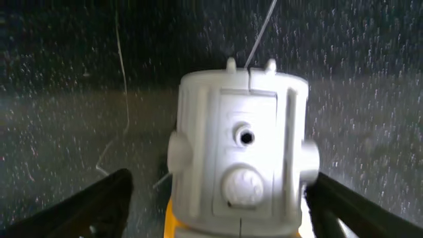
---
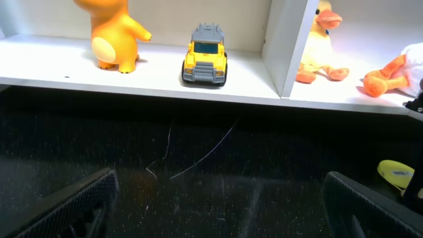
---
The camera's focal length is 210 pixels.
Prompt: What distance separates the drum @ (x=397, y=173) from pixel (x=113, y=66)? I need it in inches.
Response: 17.9 in.

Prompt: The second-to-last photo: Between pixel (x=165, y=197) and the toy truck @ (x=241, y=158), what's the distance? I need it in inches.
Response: 3.0 in.

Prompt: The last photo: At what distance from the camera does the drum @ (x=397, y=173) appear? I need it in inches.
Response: 12.0 in.

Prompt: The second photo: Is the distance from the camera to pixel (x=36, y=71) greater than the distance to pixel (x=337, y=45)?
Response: No.

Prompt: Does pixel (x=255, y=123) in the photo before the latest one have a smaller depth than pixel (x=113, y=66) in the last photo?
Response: Yes.

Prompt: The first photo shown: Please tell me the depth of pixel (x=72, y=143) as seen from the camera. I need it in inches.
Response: 5.2 in.

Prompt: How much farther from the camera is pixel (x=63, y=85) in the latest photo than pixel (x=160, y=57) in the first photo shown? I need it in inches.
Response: 6.5 in.

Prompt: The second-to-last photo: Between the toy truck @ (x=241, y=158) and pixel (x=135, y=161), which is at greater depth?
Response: Pixel (x=135, y=161).

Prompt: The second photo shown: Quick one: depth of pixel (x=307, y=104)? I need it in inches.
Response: 11.7 in.

